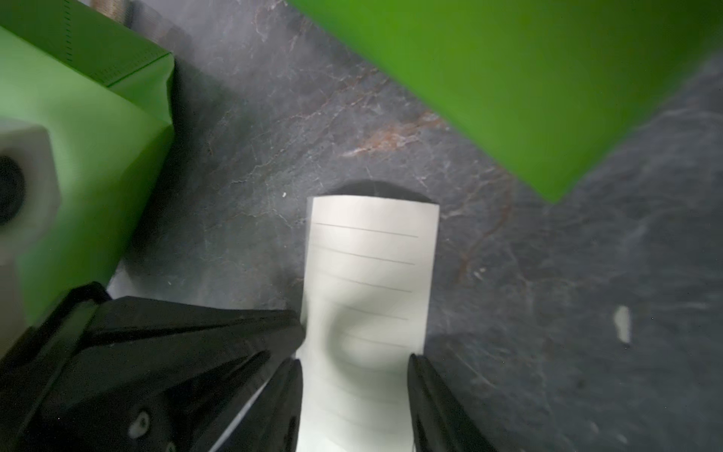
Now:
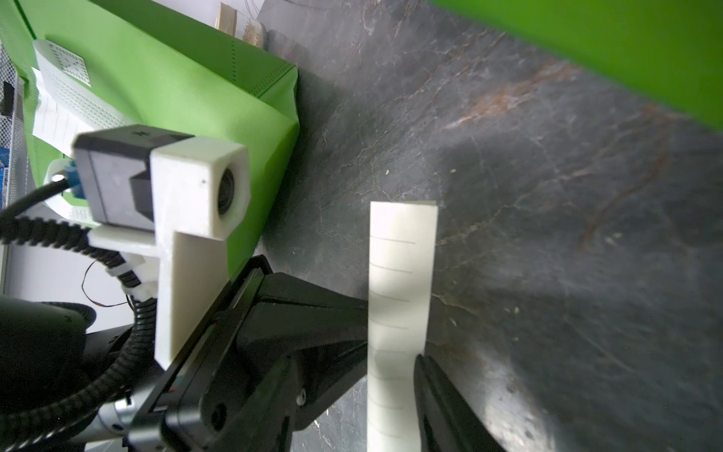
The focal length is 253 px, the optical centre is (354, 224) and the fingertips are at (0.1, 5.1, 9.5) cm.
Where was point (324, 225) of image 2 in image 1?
[209, 249]
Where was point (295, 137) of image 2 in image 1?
[168, 141]
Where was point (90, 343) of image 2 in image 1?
out of view
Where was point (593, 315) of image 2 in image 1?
[468, 341]
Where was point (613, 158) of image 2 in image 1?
[477, 203]
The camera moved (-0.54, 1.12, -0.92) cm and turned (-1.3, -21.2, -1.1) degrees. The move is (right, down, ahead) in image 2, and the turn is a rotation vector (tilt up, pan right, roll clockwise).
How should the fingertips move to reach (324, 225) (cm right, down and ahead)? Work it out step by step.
Match in image 1: (209, 249)
Lens distortion: small
Corrected for the turn = (209, 249) rotated by (1.3, 21.2, 1.1) degrees = (315, 239)
Parallax in y = 239 - 225 = 14 px
Pixels from centre = 239 - 224 = 15 px
Depth = (focal length × move down - pixels from centre × move ahead) / parallax = (253 × 1.12 - 15 × (-0.92)) / 14 = (283.36 - (-13.8)) / 14 = 297.16 / 14 = 21.2 cm
Right of the camera = (x - centre x) × depth / focal length = (324 - 354) × 21.2 / 253 = -2.5 cm
Down from the camera = (y - centre y) × depth / focal length = (225 - 224) × 21.2 / 253 = 0.1 cm
From the fingertips = (right, down, depth) - fingertips = (-2.5, 0.1, 21.2) - (0.1, 5.1, 9.5) = (-2.6, -5.0, 11.7) cm
Between the fingers? no
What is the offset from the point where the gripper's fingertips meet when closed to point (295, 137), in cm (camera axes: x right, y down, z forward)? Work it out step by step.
Match in image 1: (168, 141)
Lens distortion: small, but non-square pixels can throw off triangulation
Estimated depth ≈ 22.4 cm
Right of the camera ≈ -5.2 cm
Down from the camera ≈ -7.2 cm
From the fingertips = (right, down, depth) - fingertips = (-5.2, -7.2, 22.4) - (0.1, 5.1, 9.5) = (-5.3, -12.3, 12.9) cm
Between the fingers? no
